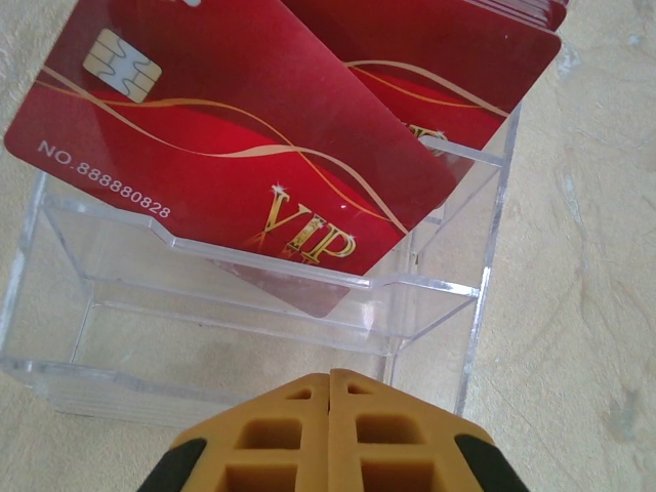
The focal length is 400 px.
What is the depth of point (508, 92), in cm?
8.8
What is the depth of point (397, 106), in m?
0.091
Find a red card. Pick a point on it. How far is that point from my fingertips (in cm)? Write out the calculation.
Where the fingertips would meet: pixel (327, 389), depth: about 9.4 cm
Red card: pixel (208, 118), depth: about 7.9 cm
Forward = object depth - fingertip depth = 7.9 - 9.4 = -1.5 cm
Right of the fingertips: about -2.4 cm
Down from the fingertips: about -5.9 cm
Total distance = sqrt(forward^2 + right^2 + down^2) = sqrt((-1.5)^2 + (-2.4)^2 + (-5.9)^2) = 6.5 cm
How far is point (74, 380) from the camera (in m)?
0.083
